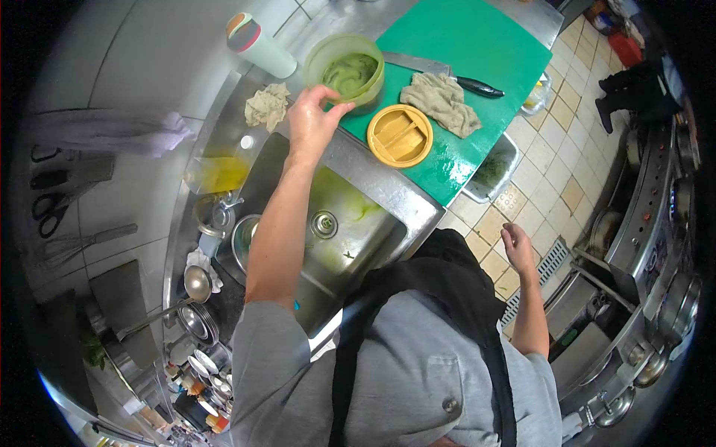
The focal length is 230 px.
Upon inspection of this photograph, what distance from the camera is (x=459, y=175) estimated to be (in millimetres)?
471

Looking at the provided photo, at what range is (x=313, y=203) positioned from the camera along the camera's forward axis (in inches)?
38.67

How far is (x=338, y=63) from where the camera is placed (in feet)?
1.279

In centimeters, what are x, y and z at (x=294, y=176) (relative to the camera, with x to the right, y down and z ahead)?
(-9.6, -6.7, 32.2)

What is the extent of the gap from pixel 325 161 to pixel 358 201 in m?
0.368

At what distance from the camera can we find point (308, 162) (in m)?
0.329

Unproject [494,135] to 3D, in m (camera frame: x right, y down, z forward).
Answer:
(0.310, -0.199, 0.435)

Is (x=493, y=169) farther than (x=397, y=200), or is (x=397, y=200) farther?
(x=493, y=169)

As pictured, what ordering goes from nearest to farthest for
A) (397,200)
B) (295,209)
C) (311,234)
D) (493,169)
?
1. (295,209)
2. (397,200)
3. (493,169)
4. (311,234)

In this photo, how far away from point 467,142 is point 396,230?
493 millimetres

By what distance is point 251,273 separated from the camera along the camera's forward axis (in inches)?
11.70

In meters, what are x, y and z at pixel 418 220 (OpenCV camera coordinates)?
(0.141, -0.005, 0.543)

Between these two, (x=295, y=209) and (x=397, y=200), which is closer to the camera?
(x=295, y=209)

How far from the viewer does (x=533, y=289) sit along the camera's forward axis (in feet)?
1.278

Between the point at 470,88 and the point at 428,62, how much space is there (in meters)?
0.116

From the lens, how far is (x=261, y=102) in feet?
1.683

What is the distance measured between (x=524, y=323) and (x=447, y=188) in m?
0.354

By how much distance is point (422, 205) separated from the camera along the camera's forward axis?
0.536m

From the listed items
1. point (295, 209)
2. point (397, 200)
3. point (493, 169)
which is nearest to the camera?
point (295, 209)

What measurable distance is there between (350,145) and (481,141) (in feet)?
1.025

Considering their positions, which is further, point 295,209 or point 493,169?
point 493,169

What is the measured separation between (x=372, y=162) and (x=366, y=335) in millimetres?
397

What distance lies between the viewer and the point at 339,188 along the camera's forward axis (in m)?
0.947
